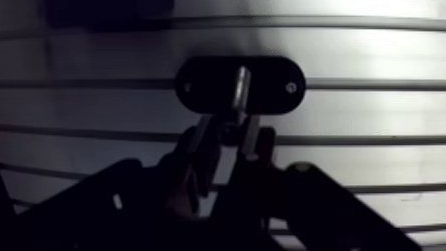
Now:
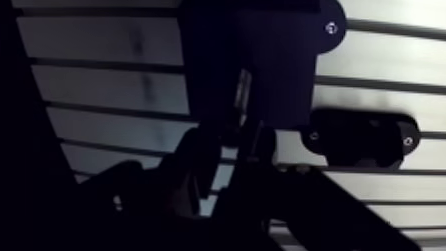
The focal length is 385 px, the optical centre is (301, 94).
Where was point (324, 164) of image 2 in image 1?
hidden
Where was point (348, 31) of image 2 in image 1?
out of view
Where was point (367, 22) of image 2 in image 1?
out of view
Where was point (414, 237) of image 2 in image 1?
hidden
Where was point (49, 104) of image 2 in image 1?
out of view
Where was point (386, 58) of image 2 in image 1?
out of view
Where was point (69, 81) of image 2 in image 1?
out of view
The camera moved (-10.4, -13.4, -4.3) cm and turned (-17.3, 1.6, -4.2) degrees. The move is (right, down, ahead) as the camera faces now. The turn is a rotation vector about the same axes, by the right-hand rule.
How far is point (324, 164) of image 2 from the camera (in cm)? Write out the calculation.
In image 1: hidden, so can't triangulate
Estimated depth ~ 35.3 cm
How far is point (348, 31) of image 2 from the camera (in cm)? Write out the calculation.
In image 1: out of view, so can't triangulate
Estimated depth ~ 27.3 cm
